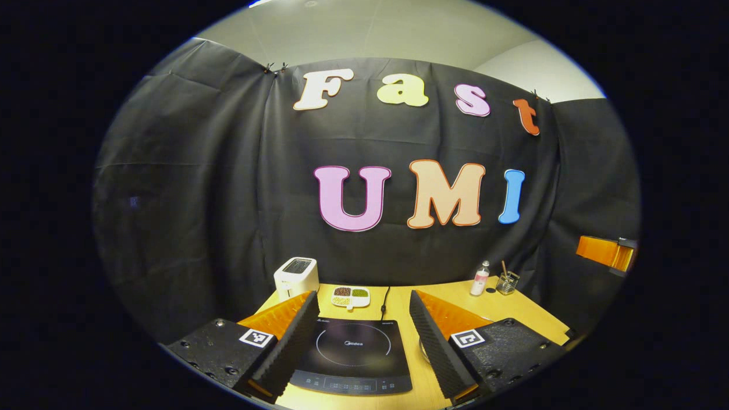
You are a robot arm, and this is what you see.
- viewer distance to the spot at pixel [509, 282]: 54.7 centimetres
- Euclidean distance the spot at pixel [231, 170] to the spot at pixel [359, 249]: 62.5 centimetres
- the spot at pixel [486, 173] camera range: 66.9 centimetres
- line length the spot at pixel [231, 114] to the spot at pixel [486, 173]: 111.4 centimetres
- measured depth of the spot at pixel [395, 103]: 66.7 centimetres
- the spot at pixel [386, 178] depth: 67.4 centimetres
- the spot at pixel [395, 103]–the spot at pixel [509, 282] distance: 100.1 centimetres
